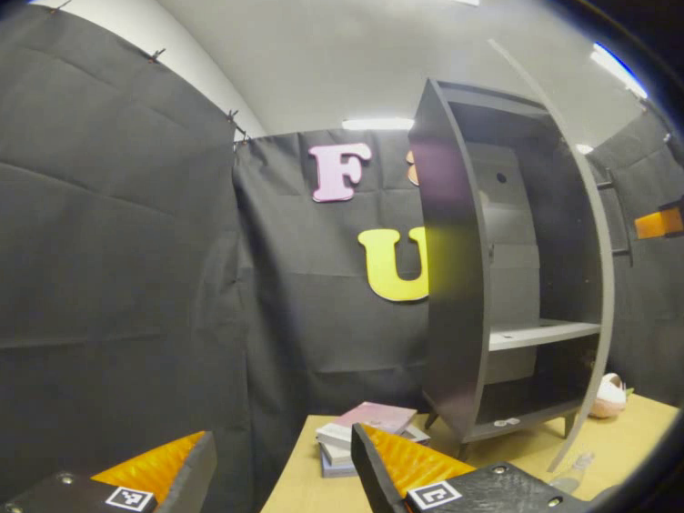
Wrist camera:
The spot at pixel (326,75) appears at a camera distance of 2.38m.
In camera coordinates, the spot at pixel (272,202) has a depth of 1.28m.
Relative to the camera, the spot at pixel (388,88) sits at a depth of 2.60m.
